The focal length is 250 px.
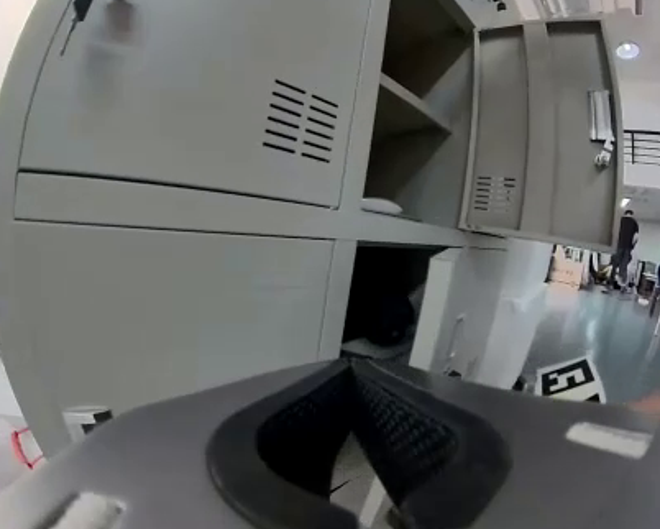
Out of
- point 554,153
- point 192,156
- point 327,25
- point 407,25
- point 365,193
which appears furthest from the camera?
point 365,193

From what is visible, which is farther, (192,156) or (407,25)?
(407,25)

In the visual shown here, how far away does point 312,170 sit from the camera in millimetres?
216

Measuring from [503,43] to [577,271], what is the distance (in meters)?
5.870

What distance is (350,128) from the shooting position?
227mm

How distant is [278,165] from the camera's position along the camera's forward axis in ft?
0.647

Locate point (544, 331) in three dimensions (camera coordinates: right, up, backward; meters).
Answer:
(2.492, -0.846, -2.288)

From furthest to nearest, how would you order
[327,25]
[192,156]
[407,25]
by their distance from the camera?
[407,25] > [327,25] > [192,156]

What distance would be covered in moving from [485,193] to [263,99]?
0.388 metres

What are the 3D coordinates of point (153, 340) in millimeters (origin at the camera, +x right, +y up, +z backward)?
(-138, -61, -172)

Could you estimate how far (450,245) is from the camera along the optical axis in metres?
0.386

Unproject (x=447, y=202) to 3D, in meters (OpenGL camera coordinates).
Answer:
(0.228, 0.119, -0.440)

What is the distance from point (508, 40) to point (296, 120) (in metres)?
0.478

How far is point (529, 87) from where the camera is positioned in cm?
28.0

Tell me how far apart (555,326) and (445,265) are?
3.380m

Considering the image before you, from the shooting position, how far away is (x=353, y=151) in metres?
0.235

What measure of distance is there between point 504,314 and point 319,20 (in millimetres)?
812

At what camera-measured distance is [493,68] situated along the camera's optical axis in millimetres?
324

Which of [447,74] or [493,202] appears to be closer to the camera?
[493,202]

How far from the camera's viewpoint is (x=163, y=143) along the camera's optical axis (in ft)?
0.478

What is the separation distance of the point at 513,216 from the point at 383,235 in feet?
0.821

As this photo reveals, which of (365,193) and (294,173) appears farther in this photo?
(365,193)

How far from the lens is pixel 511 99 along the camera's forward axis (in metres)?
0.314
